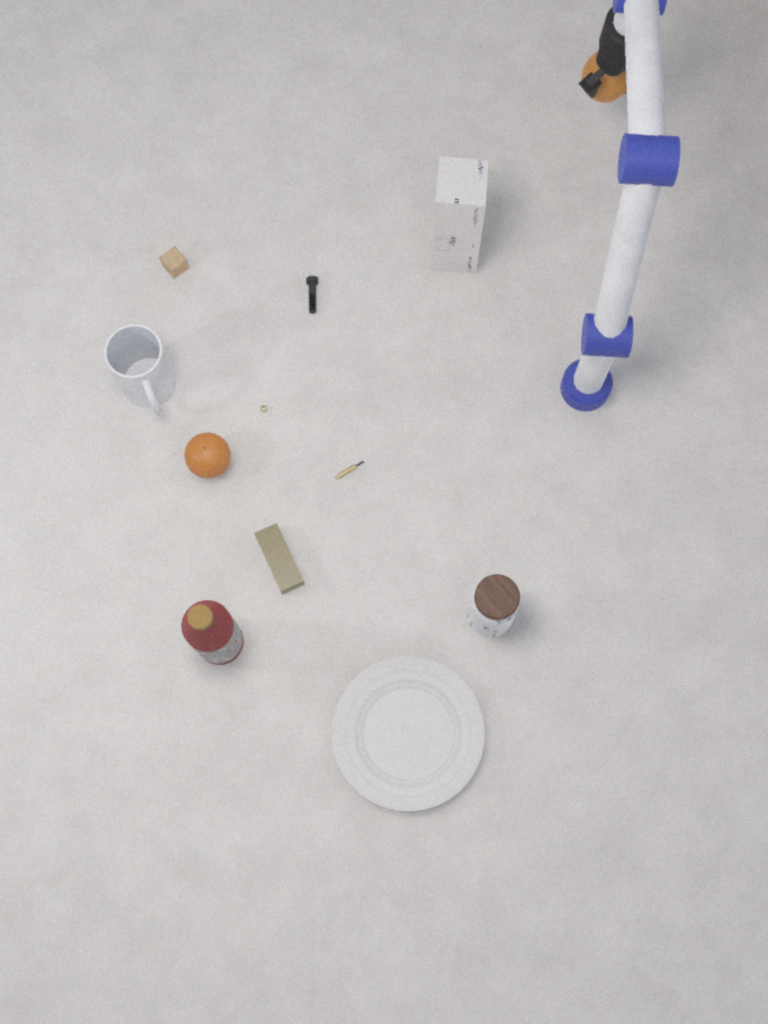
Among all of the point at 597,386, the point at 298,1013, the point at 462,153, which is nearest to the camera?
the point at 298,1013

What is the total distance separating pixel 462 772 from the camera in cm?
156.5

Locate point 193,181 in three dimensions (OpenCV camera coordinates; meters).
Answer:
(-0.292, -0.507, 1.824)

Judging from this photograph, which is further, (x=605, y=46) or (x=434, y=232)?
(x=434, y=232)

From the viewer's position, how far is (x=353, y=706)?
1.59 meters

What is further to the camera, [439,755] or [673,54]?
[673,54]

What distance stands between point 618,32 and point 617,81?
0.12 metres

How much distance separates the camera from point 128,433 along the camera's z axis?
1.71m

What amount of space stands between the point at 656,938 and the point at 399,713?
43.4 cm

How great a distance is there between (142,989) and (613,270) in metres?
1.07

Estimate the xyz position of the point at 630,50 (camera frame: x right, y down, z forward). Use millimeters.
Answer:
(288, -539, 1391)

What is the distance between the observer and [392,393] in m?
1.73

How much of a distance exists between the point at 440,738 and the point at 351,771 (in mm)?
126

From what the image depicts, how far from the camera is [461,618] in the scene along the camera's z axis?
64.37 inches

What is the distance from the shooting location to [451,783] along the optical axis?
61.47 inches

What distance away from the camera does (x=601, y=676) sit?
161.2 centimetres

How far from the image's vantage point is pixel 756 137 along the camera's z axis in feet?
6.03

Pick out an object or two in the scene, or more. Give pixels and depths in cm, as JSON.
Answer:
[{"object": "plate", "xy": [408, 733], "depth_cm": 158.9}, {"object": "bottle", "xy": [212, 632], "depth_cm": 147.9}]
